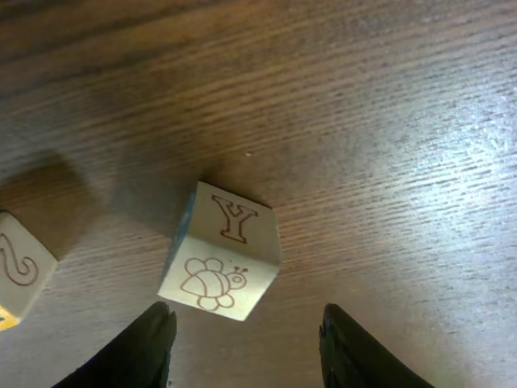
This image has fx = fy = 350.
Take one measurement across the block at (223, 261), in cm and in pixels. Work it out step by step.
Actual size ≈ 4.1 cm
Edge pixels: (206, 311), (247, 198)
Size in the image = sqrt((247 - 206)^2 + (311 - 198)^2) = 120 px
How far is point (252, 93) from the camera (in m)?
0.110
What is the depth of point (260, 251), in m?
0.109
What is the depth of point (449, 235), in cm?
13.9
